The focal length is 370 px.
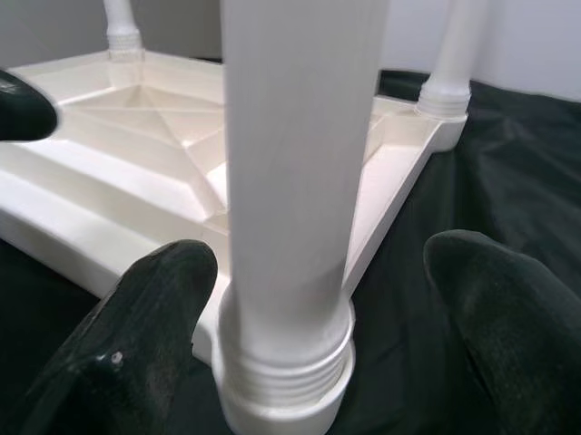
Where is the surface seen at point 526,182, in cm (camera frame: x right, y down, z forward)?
(17.0, -1.9, 26.2)

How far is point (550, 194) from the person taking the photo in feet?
0.838

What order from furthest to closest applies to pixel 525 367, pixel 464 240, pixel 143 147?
pixel 143 147, pixel 464 240, pixel 525 367

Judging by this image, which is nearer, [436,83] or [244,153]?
[244,153]

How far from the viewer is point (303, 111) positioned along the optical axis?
69mm

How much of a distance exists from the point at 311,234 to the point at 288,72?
0.111 feet

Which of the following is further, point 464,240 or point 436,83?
point 436,83

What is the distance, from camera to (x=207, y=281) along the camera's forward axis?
89 mm

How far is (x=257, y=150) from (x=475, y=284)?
0.054 meters

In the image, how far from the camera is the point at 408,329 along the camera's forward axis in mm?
171

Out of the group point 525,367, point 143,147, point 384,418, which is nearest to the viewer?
point 525,367

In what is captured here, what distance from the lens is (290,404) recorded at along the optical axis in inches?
4.20

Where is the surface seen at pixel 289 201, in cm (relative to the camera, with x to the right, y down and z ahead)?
(0.0, -0.2, 7.7)

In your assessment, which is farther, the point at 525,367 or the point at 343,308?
the point at 343,308

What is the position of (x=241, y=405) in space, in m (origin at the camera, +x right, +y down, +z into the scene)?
(-0.014, 0.059, 0.109)

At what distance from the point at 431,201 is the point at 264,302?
0.200m

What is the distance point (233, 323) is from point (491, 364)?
2.57 inches

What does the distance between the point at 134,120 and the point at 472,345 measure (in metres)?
0.326

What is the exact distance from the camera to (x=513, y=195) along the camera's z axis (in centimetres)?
24.3

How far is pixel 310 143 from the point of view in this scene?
0.072 metres

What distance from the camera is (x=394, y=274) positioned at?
0.656ft

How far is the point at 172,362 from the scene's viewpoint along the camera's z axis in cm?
6.8

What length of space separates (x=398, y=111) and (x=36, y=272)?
12.13 inches
